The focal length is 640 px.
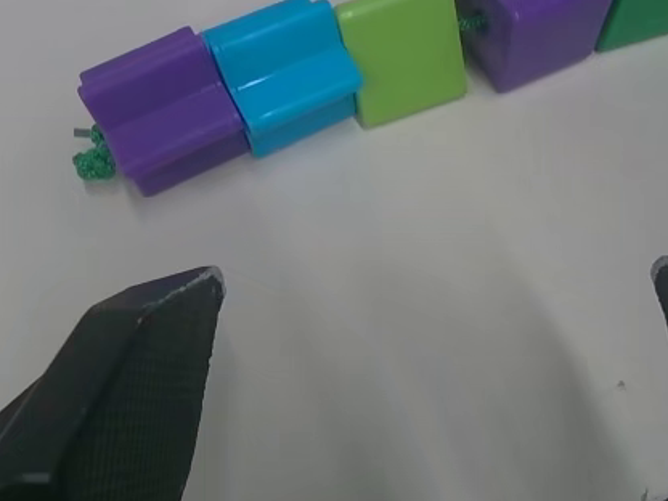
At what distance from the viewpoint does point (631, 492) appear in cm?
12.2

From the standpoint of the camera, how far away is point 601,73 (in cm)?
16.3

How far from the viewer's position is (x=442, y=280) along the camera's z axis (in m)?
0.14

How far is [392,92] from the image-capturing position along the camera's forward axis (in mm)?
159

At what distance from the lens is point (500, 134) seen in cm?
15.8

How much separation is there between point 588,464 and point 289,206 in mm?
88

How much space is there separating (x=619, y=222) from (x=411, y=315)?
0.178 feet

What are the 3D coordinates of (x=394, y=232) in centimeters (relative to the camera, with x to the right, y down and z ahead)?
(1.5, -0.4, 15.0)

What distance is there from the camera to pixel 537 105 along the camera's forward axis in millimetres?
161

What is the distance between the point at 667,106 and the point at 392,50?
73 millimetres

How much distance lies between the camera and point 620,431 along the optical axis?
0.415ft

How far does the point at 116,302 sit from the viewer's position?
0.271 feet

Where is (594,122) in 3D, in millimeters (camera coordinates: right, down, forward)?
(67, -33, 157)

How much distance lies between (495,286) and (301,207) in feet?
0.16

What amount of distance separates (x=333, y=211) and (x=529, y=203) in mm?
47

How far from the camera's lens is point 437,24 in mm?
151

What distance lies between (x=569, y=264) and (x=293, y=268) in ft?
0.21

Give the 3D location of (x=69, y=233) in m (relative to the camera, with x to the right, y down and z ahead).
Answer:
(-0.064, -0.004, 0.159)
